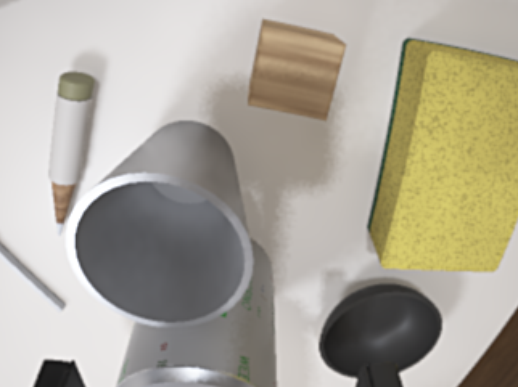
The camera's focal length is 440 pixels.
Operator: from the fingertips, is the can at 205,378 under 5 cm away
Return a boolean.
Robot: true
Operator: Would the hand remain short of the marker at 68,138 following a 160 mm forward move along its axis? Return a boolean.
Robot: false
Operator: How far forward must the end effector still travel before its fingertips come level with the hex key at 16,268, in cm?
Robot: 12.0 cm ahead.
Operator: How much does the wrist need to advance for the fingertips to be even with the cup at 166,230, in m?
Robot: 0.096 m ahead.
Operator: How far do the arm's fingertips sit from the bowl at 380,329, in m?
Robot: My estimate: 0.185 m.
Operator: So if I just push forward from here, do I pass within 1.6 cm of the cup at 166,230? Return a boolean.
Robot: false
